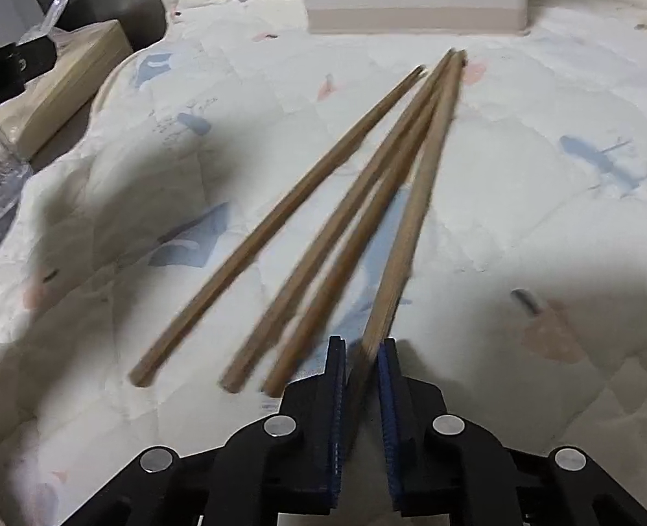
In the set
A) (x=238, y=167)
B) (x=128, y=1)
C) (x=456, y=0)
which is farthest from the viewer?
(x=128, y=1)

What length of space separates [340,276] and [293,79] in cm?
17.8

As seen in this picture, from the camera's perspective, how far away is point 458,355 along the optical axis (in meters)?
0.124

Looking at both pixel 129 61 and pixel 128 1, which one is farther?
pixel 128 1

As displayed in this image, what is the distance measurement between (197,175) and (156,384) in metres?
0.123

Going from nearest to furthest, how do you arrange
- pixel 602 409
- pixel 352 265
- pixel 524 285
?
pixel 602 409, pixel 524 285, pixel 352 265

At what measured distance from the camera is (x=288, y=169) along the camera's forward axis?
0.202 meters

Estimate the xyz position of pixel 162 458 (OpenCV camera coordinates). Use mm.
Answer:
(-31, 37, 65)

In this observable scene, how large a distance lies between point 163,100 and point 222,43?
98 mm

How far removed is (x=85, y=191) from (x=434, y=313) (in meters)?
0.247

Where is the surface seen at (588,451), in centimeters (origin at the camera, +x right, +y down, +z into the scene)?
(7.9, 5.9, 9.2)

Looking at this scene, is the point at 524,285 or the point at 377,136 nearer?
the point at 524,285

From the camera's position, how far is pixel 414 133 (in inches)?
7.40

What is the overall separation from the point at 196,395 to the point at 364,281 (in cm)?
7.8

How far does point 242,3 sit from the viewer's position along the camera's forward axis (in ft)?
1.217

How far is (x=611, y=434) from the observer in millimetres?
92

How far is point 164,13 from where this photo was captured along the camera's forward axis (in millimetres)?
425

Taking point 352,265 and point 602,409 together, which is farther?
point 352,265

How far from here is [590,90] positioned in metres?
0.188

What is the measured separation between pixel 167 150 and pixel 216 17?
0.772 feet

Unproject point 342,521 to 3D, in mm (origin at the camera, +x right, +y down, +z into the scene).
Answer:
(4, 78, 102)

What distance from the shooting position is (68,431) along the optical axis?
0.461 feet

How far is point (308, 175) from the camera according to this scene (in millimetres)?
190
